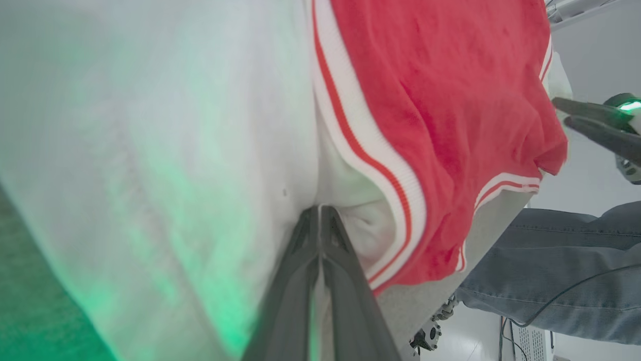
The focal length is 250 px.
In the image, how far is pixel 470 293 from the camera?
0.509 m

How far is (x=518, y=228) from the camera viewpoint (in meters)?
0.644

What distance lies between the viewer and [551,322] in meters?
0.437

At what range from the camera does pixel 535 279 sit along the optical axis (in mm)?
462

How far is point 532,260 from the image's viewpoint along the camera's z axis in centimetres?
48.4

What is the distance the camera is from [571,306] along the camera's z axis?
41.6 cm

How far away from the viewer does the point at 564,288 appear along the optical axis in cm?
43.4

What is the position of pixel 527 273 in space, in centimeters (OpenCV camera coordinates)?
(40.2, 18.0, 47.3)

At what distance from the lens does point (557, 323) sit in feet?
1.413

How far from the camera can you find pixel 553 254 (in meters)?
0.477
